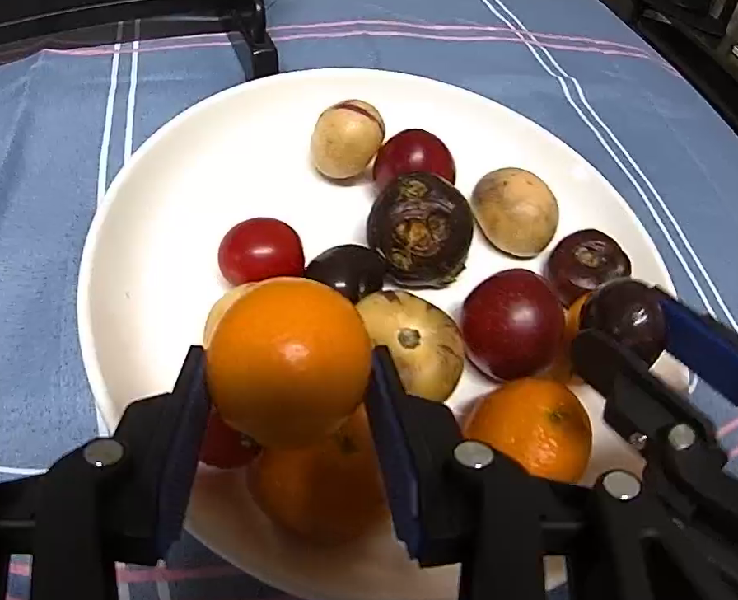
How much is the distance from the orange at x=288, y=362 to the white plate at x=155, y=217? 124 millimetres
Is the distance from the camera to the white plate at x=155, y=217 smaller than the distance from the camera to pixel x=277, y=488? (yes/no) no
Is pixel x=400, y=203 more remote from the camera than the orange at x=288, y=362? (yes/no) yes
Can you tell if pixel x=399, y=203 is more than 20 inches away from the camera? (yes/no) no
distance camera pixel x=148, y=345 167 millimetres
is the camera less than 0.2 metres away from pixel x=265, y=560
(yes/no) yes
